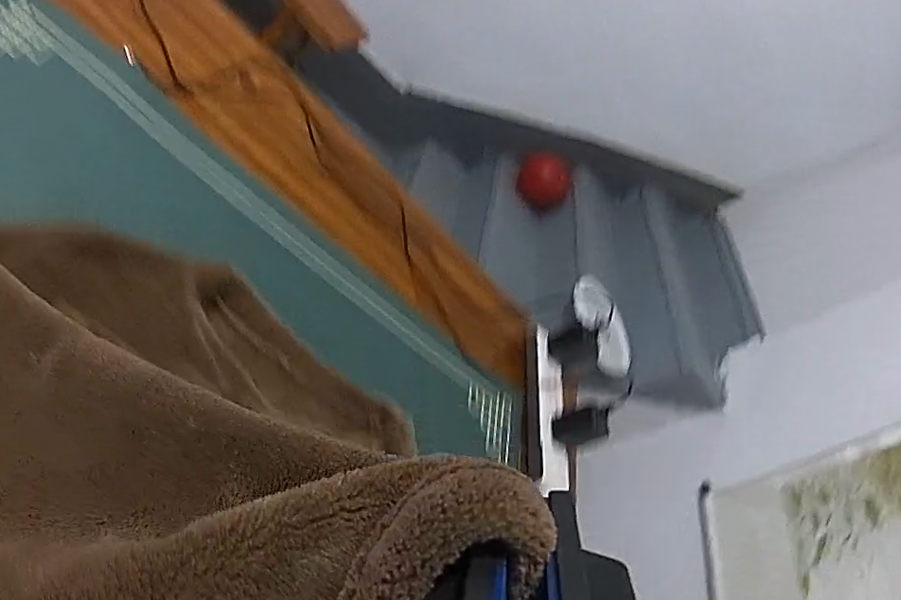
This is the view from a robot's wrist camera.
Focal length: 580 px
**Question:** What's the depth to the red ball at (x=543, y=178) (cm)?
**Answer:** The red ball at (x=543, y=178) sits 199.1 cm from the camera.

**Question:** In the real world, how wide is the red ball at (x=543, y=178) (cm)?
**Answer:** For the red ball at (x=543, y=178), the width is 20.9 cm.

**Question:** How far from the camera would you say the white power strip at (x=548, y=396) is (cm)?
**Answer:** The white power strip at (x=548, y=396) sits 77.5 cm from the camera.

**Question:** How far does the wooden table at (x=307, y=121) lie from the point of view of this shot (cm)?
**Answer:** The range from the camera to the wooden table at (x=307, y=121) is 59.6 cm.

